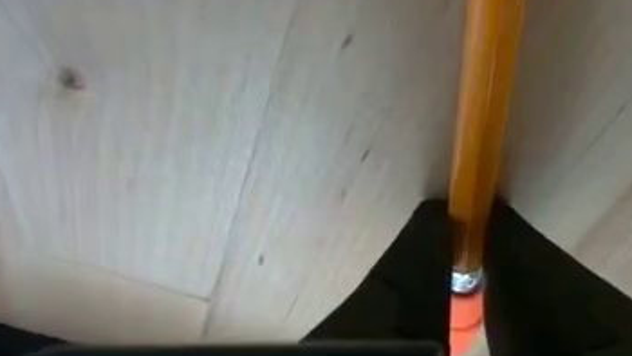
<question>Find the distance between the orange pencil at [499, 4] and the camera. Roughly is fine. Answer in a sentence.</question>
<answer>Along the camera's viewing axis, the orange pencil at [499, 4] is 7 cm out.</answer>
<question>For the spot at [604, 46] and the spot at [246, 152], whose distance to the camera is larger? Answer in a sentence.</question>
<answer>Given the spot at [604, 46] and the spot at [246, 152], the farther one from the lens is the spot at [246, 152].</answer>
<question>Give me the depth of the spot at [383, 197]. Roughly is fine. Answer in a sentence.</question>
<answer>The photo places the spot at [383, 197] at a depth of 11 cm.</answer>
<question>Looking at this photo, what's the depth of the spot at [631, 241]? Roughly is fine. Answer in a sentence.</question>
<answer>The z-distance from the camera to the spot at [631, 241] is 10 cm.</answer>
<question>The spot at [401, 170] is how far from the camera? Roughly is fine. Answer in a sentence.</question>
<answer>Looking through the camera, the spot at [401, 170] is about 10 cm away.</answer>
